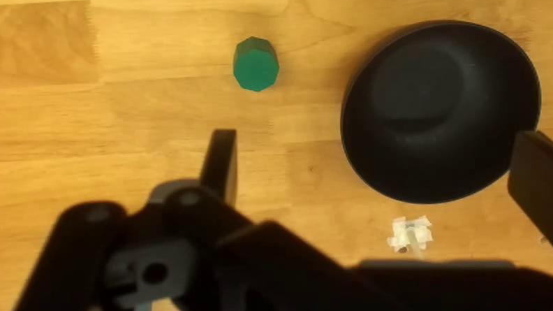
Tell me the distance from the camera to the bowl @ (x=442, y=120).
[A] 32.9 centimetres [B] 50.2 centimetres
B
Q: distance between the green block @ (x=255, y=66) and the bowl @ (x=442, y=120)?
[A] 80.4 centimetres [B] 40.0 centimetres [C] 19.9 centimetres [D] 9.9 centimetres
C
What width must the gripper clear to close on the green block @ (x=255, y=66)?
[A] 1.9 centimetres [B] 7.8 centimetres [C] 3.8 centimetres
C
